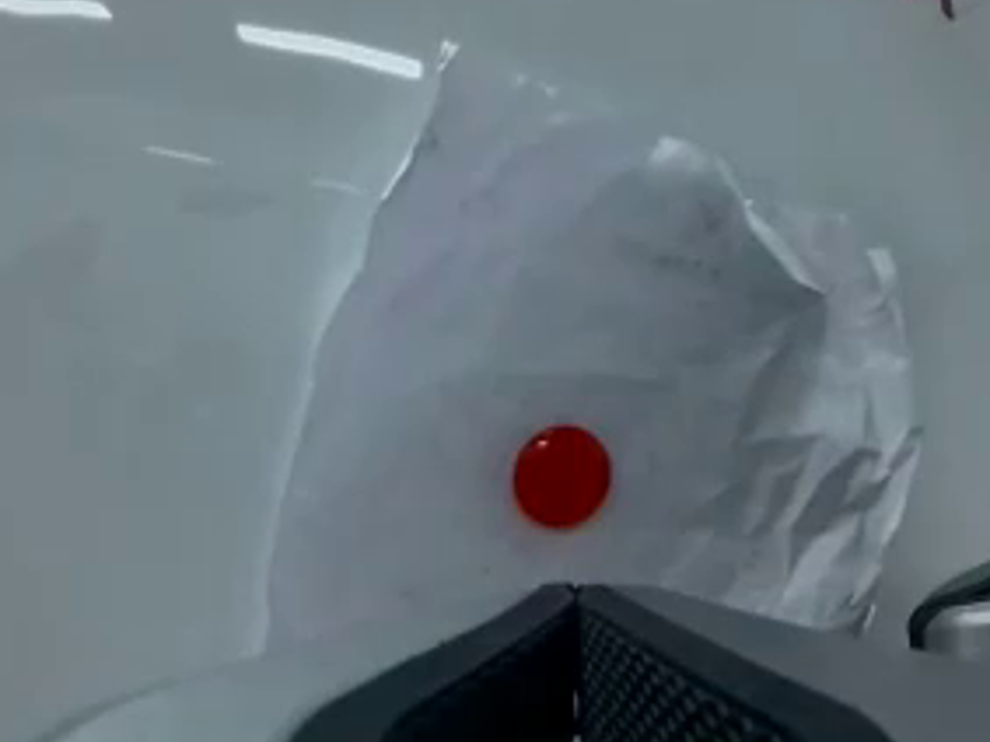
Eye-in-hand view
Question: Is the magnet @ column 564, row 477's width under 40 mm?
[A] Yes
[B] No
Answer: A

